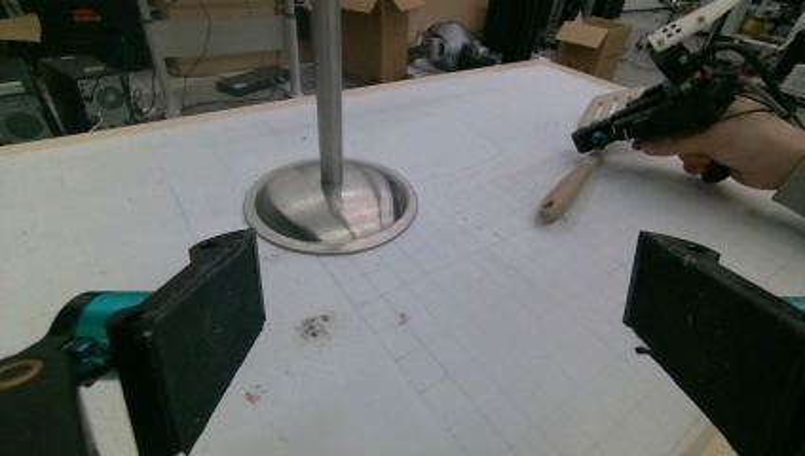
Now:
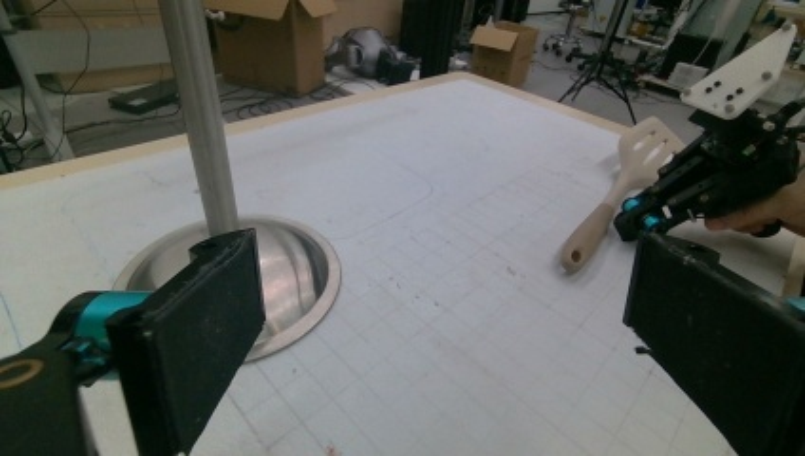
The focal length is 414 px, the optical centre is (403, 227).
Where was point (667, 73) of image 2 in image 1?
[782, 76]
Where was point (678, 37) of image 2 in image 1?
[799, 35]
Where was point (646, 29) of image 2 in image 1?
[763, 28]
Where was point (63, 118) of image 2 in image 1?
[183, 96]
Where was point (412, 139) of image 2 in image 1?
[487, 112]
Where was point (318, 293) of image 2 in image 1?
[396, 216]
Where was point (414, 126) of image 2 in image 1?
[490, 102]
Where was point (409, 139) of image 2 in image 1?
[484, 112]
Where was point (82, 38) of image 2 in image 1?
[202, 27]
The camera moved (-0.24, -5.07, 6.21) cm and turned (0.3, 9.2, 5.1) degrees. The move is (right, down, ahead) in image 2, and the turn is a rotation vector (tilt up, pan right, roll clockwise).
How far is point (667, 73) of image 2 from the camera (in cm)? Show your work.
In image 1: (782, 76)
Lens distortion: small
With the camera's turn undone = (782, 76) rotated by (-0.3, -9.2, -5.1) degrees = (662, 69)
Disparity in x = 662 − 667 = -5 px, too small to triangulate
Depth ≈ 301.0 cm
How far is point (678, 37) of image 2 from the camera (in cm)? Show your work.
In image 1: (799, 35)
Lens distortion: small
With the camera's turn undone = (799, 35) rotated by (-0.3, -9.2, -5.1) degrees = (672, 33)
Disparity in x = 672 − 678 = -6 px, too small to triangulate
Depth ≈ 295.2 cm
